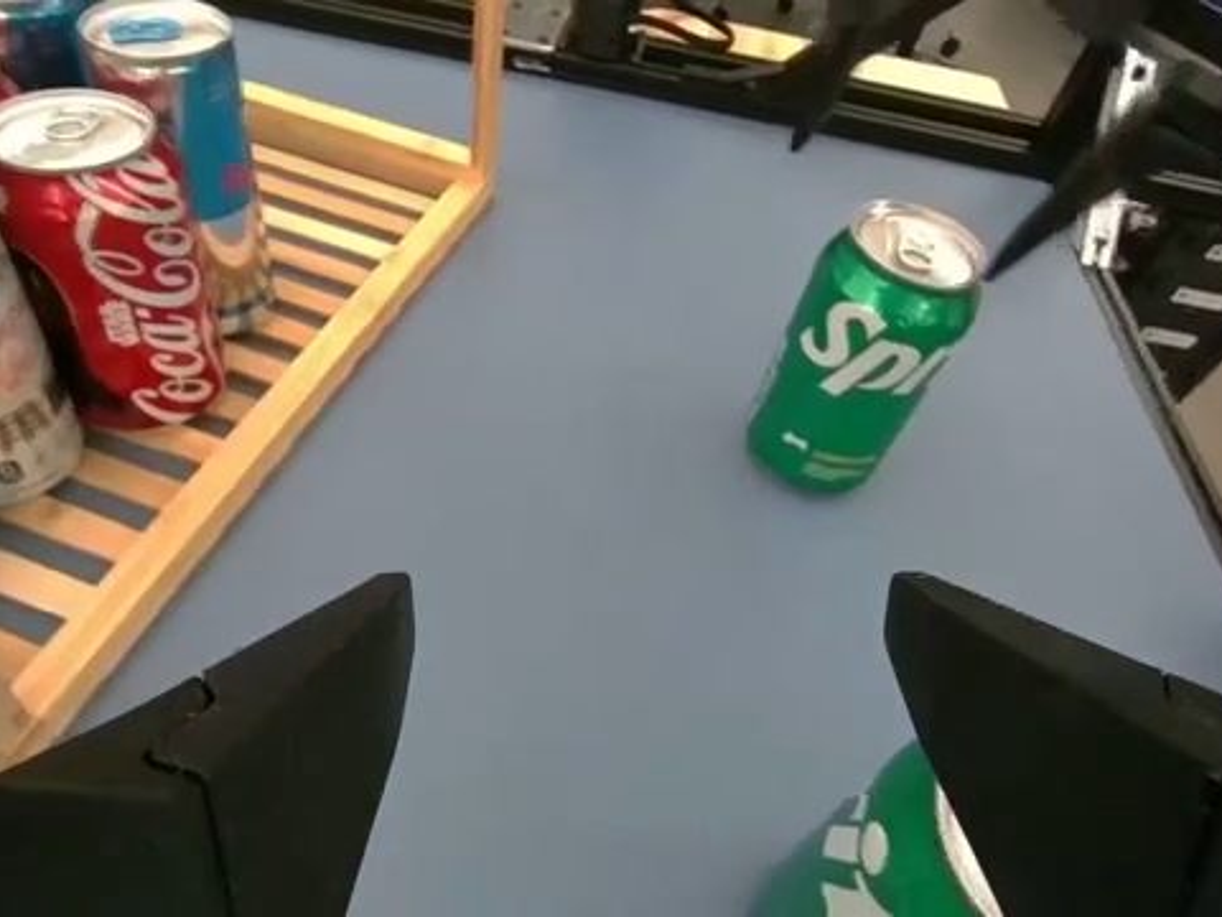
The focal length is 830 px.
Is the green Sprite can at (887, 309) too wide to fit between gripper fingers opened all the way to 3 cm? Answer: Yes
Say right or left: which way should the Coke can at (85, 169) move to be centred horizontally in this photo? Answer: Right
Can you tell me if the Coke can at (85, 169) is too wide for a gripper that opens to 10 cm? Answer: No
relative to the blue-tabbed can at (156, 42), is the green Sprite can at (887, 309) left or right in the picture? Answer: Right
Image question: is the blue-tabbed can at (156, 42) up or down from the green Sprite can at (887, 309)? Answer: Up
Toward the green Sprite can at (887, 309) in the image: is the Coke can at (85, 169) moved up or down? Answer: Down
